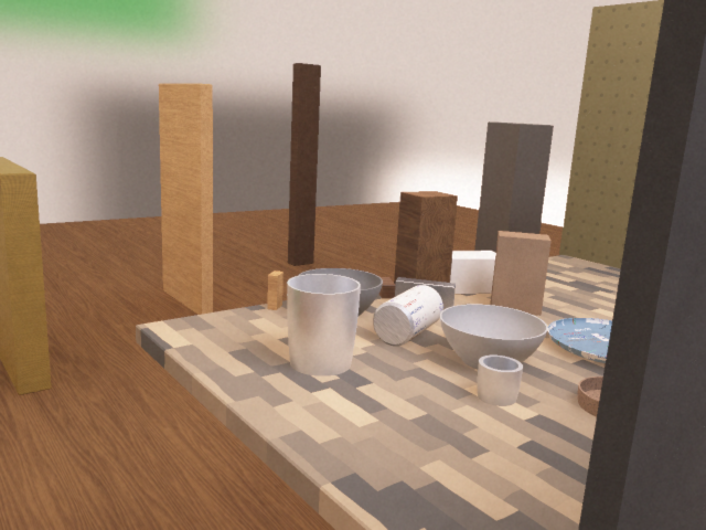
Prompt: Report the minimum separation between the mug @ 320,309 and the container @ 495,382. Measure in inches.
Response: 6

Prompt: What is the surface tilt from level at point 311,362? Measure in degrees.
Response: 84

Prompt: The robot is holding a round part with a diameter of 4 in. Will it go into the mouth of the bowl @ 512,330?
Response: Yep

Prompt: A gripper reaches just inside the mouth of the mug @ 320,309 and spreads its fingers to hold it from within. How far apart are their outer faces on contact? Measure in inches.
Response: 4

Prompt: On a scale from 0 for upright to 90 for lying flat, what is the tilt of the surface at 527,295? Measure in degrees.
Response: 0

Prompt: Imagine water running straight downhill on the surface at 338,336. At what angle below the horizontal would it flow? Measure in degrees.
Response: 86

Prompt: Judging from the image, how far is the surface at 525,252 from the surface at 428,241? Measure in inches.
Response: 7

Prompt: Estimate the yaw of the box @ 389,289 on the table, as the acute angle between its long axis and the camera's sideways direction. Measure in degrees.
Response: 81

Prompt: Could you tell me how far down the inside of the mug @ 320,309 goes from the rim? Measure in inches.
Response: 4

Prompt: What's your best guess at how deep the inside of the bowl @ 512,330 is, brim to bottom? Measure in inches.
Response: 2

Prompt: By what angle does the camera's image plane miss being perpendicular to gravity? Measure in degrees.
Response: 76

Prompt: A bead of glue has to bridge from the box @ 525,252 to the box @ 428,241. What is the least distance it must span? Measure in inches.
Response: 3

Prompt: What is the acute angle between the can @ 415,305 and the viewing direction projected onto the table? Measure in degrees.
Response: 29

